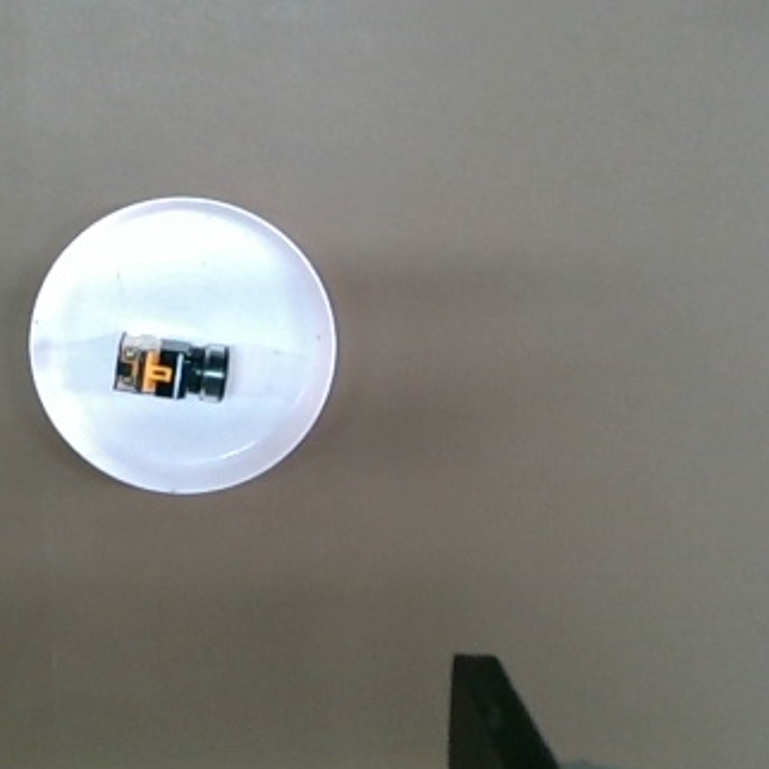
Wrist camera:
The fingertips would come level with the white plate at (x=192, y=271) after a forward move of 41.3 cm.
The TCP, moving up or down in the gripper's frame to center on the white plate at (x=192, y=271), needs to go 5.5 cm up.
